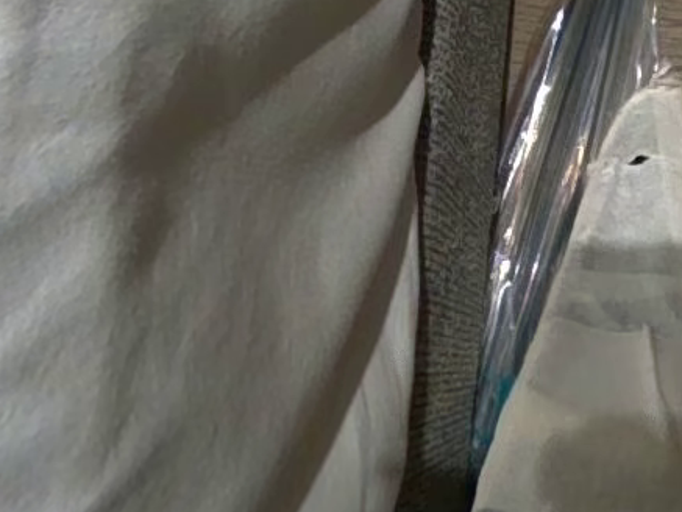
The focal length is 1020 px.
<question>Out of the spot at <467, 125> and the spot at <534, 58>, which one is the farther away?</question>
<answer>the spot at <534, 58></answer>
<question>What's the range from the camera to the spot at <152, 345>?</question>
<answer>18cm</answer>
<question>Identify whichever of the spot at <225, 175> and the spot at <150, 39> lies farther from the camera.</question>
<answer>the spot at <225, 175></answer>
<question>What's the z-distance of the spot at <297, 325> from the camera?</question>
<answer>25cm</answer>
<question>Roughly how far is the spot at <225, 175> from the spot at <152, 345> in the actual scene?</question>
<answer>5cm</answer>
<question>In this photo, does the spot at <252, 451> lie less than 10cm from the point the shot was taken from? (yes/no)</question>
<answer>no</answer>
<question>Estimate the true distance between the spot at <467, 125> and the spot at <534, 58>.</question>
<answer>27cm</answer>
